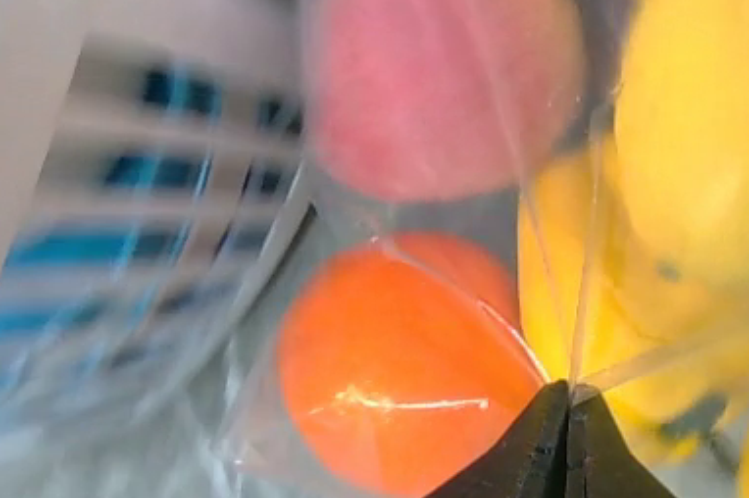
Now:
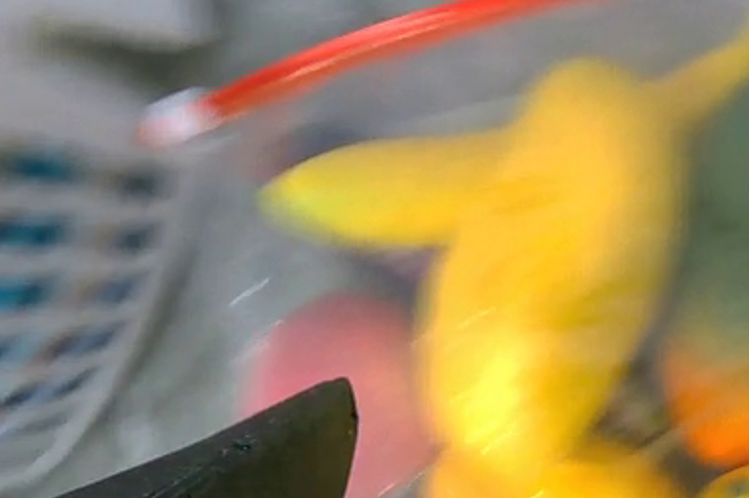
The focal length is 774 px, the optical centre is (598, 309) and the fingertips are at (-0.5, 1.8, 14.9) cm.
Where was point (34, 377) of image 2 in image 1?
[144, 335]
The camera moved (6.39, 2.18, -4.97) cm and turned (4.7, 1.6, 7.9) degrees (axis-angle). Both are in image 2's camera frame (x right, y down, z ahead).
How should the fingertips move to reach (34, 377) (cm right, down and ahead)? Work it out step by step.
Same point in image 1: (144, 335)
Lens distortion: small
Without the rotation = (144, 335) rotated by (-4.7, -1.6, -7.9) degrees = (123, 465)
Shift in x = 123 − 34 = 89 px
Pixels from centre = 123 − 598 = -475 px
Depth = (focal length × move right − pixels from centre × move ahead) / shift = (774 × 6.39 − (-475) × (-4.97)) / 89 = (4945.86 − 2360.75) / 89 = 2585.11 / 89 = 29.0 cm
Right of the camera ≈ -21.4 cm
Down from the camera ≈ 2.6 cm
Offset = (right, down, depth) − fingertips = (-21.4, 2.6, 29.0) − (-0.5, 1.8, 14.9) = (-20.9, 0.8, 14.1) cm
Between the fingers? no
